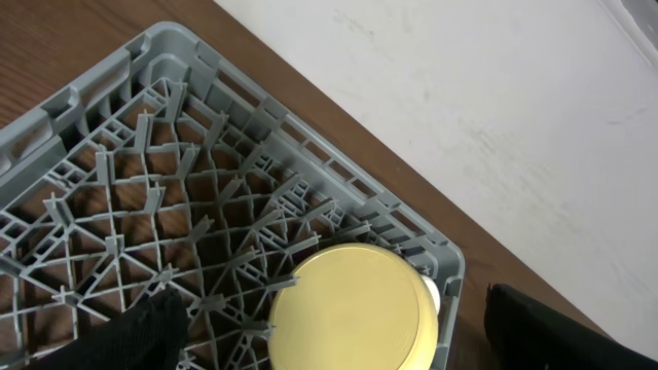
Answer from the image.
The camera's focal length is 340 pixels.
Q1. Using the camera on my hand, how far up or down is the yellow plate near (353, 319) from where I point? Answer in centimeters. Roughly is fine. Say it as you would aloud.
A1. twenty centimetres down

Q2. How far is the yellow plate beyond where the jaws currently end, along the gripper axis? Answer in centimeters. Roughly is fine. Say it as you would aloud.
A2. seventeen centimetres

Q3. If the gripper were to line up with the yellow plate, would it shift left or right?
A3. right

